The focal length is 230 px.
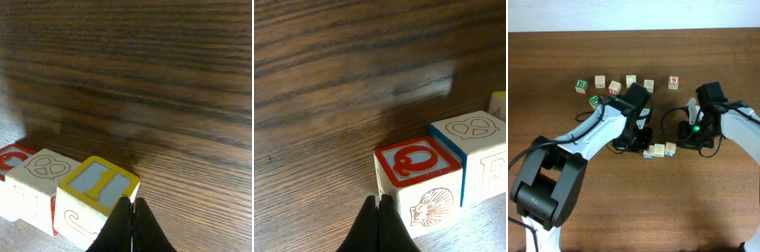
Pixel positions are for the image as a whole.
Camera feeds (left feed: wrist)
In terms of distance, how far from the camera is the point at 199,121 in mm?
92

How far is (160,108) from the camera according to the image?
9.8 centimetres

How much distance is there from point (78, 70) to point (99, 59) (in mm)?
14

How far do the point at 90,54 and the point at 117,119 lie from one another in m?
0.032

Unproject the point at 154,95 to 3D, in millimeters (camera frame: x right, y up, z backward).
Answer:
(12, 13, -97)

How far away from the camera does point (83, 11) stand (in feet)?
0.320

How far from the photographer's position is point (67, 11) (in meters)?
0.101

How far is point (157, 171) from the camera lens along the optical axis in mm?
111

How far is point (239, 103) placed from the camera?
83 mm

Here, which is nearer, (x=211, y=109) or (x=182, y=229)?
(x=211, y=109)

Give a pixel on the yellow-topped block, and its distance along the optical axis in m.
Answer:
(96, 183), 0.106 m

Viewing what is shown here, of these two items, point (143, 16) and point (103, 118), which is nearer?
point (143, 16)

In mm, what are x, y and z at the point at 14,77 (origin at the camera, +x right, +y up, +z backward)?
(-65, 28, -132)

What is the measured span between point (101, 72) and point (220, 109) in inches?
2.13

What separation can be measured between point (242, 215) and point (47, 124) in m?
0.111

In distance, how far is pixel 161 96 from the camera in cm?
9.6

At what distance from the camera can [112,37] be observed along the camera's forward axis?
0.315 feet
